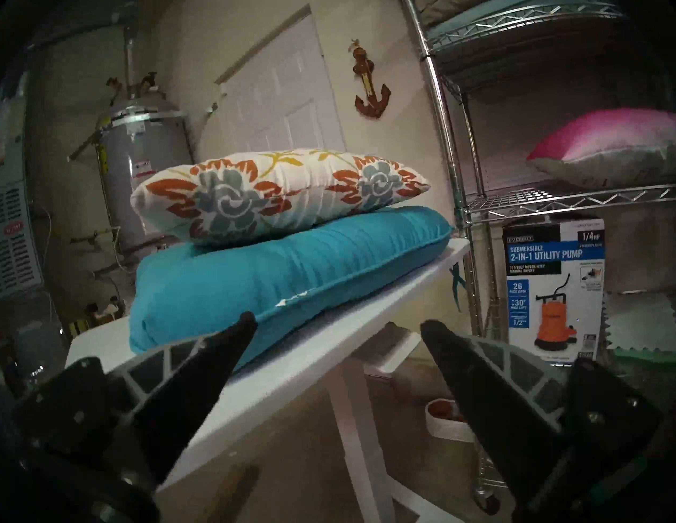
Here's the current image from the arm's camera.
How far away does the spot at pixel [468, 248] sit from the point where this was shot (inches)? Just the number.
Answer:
19.3
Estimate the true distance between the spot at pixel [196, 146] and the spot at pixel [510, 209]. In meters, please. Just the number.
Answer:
2.185
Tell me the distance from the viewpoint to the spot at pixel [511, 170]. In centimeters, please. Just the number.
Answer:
92.5
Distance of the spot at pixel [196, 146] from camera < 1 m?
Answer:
No.
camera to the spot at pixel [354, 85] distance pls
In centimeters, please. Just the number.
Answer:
108.3
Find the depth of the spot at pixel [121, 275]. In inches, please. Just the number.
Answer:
59.0
